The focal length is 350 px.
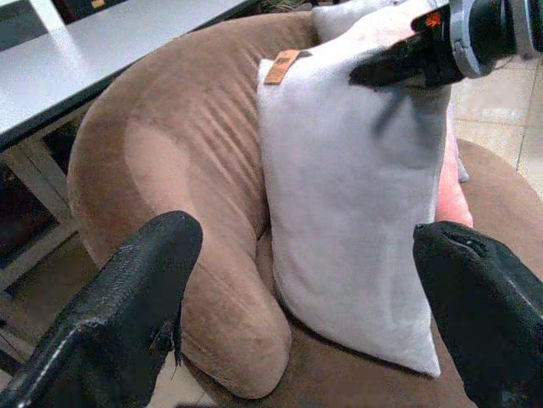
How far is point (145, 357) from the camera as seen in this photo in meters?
0.07

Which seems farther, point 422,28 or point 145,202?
point 145,202

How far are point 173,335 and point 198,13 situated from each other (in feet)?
3.06

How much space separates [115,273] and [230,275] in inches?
14.27

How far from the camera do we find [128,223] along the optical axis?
404 millimetres

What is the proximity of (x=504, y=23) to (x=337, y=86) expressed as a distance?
0.17 metres

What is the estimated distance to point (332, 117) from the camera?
39.4 centimetres

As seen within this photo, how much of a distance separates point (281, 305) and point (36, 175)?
1065 millimetres

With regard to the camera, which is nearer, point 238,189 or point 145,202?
point 145,202

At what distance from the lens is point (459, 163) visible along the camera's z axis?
69.4 cm

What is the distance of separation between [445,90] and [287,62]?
8.28 inches

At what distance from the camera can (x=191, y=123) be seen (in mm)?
574

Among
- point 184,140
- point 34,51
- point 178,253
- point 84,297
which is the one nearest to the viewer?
point 84,297

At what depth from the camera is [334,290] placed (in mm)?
462

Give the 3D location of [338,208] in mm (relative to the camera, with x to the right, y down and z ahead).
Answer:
(79, 6, 423)

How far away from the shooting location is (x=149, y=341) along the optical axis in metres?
0.07

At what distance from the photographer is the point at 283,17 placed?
0.77 meters

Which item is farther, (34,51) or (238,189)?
(34,51)

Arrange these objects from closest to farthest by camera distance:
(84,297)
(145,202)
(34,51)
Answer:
(84,297), (145,202), (34,51)

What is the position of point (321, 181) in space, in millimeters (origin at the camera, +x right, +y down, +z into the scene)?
(59, -27, 424)

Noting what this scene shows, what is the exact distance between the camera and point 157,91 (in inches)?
22.27

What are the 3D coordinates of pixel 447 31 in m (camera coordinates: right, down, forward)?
(0.134, -0.133, 0.265)

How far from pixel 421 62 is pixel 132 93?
438mm
